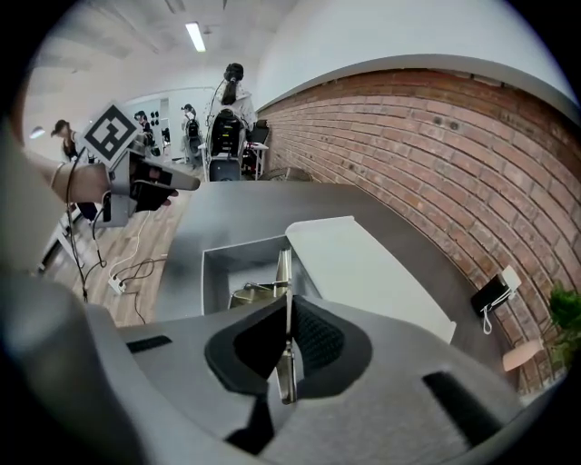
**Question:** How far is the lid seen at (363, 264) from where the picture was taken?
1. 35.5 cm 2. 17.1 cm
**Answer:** 2

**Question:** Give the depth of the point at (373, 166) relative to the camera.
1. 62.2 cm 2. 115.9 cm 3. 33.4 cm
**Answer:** 1

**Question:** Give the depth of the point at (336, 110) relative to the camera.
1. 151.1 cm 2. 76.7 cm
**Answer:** 2

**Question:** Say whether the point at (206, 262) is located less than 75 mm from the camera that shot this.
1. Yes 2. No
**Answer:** 2

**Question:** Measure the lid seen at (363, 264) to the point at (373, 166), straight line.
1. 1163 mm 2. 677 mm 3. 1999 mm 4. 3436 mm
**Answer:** 2

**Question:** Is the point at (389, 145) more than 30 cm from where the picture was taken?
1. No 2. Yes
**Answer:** 2

